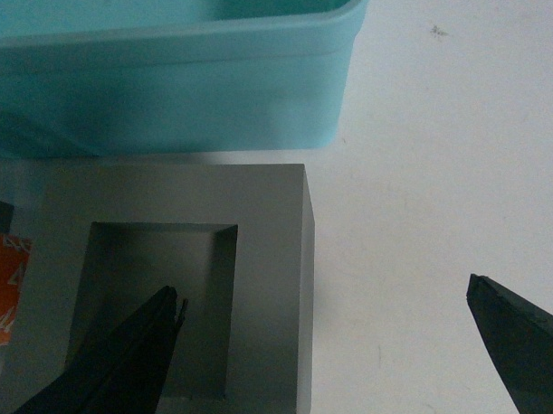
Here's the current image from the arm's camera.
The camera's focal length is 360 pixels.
> Can you tell if the cube at pixel (270, 259) is more than 6.9 cm away from the camera? Write 1 for yes and 0 for no.
1
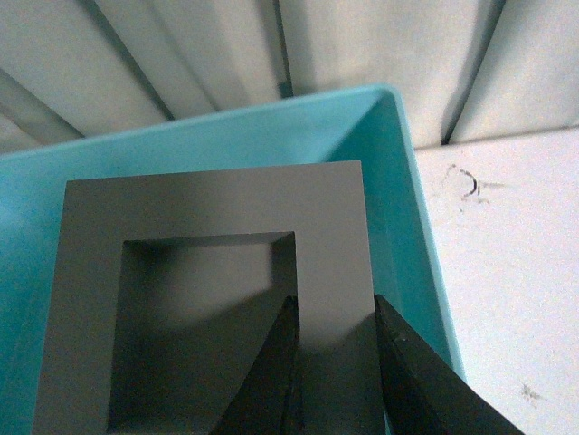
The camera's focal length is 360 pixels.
> Can you tell if point (493, 341) is more than 9.5 cm away from the camera? Write 1 for yes and 0 for no.
1
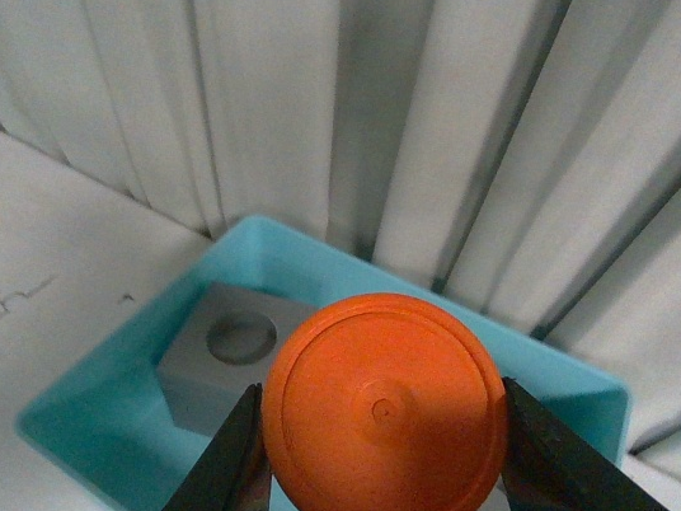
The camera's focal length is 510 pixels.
> Can you tell if point (184, 22) is more than 20 cm away from the camera? Write 1 for yes and 0 for no.
1
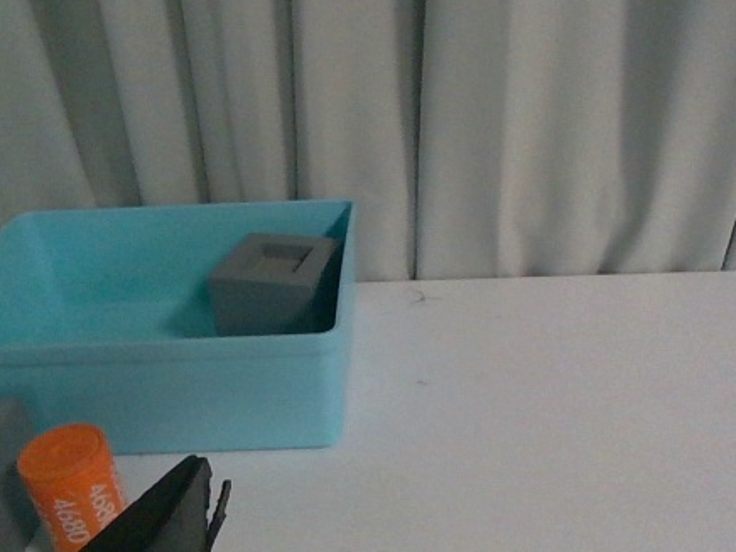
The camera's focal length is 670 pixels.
> Can you tell if point (439, 146) is more than 30 cm away from the camera? Write 1 for yes and 0 for no.
1
